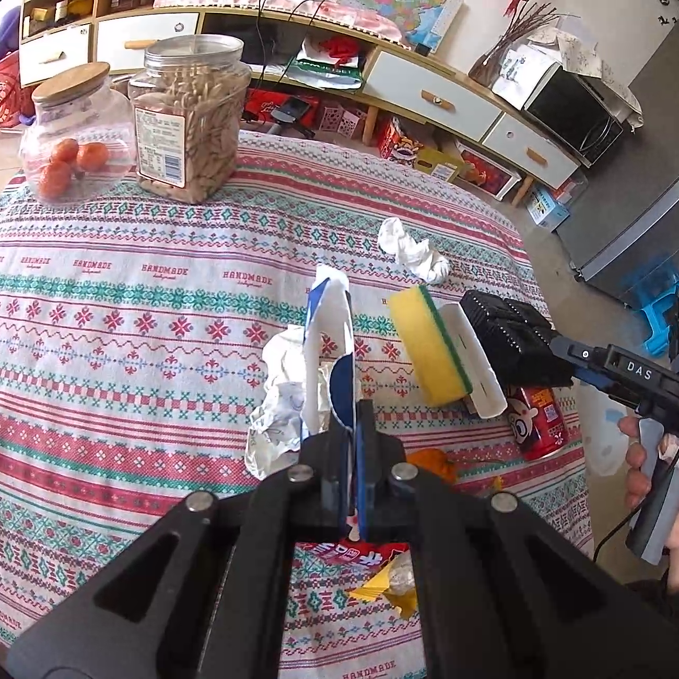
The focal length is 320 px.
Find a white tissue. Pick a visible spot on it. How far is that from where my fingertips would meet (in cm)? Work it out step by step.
Where the fingertips would meet: pixel (350, 412), depth ≈ 13.1 cm
White tissue: pixel (412, 251), depth ≈ 29.3 cm
Forward = object depth − fingertip depth = 29.3 − 13.1 = 16.2 cm
Right of the fingertips ≈ 5.8 cm
Down from the fingertips ≈ -10.7 cm
Total distance = √(forward² + right² + down²) = √(16.2² + 5.8² + (-10.7)²) = 20.3 cm
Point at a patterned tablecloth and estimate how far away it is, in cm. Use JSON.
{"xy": [104, 324], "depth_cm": 18.2}
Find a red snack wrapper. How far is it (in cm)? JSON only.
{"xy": [350, 554], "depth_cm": 14.4}
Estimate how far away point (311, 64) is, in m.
0.727
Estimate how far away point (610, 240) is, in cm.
100.3
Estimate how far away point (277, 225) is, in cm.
27.7
